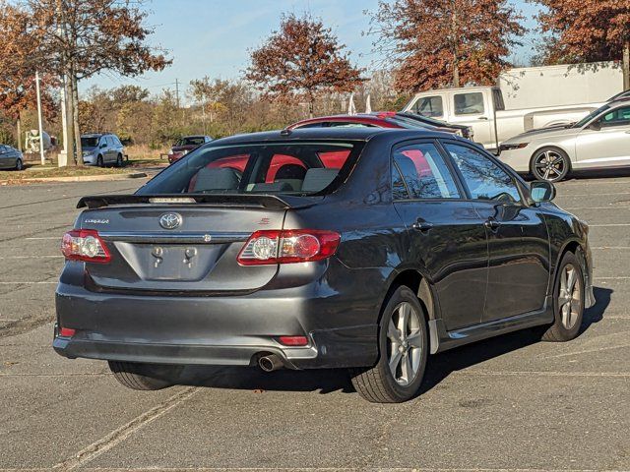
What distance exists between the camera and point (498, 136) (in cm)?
2655

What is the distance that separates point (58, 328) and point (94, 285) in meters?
0.40

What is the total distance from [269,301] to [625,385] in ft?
7.73

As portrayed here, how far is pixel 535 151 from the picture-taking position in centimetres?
2145

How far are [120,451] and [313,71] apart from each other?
149 feet

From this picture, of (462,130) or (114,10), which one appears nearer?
(462,130)

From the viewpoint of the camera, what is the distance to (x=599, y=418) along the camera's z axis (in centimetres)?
553

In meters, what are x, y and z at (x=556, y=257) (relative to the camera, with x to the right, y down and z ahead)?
(1.74, 0.15, 7.52)

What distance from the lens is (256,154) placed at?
264 inches

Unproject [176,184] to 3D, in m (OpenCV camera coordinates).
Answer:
(-0.87, -0.32, 6.57)

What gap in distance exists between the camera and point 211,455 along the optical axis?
16.5ft

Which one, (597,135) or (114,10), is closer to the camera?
(597,135)

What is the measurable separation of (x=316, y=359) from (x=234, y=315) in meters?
0.47

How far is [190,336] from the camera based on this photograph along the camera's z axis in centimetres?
541

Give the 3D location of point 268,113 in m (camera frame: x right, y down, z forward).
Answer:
(-3.16, -8.28, 70.69)

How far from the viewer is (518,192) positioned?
741 centimetres

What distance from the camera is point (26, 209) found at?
69.4ft

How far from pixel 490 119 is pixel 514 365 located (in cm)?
2011

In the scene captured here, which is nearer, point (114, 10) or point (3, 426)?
point (3, 426)

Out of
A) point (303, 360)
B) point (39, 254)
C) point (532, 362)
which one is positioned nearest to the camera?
point (303, 360)

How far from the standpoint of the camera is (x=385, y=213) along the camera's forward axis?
585 centimetres

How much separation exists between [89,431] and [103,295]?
0.73 meters

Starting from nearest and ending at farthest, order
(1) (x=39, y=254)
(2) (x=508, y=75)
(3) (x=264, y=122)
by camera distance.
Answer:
(1) (x=39, y=254), (2) (x=508, y=75), (3) (x=264, y=122)
